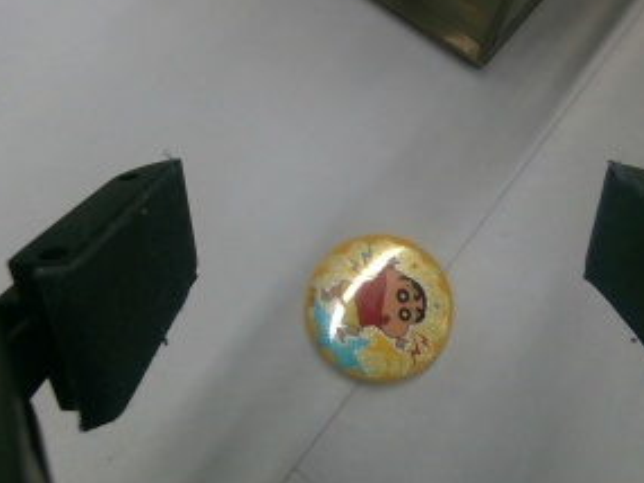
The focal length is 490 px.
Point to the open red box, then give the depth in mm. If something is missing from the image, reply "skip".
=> skip
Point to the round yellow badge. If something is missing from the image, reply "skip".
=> (x=380, y=308)
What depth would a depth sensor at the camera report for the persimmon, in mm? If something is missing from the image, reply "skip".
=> skip
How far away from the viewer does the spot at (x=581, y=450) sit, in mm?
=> 135 mm.
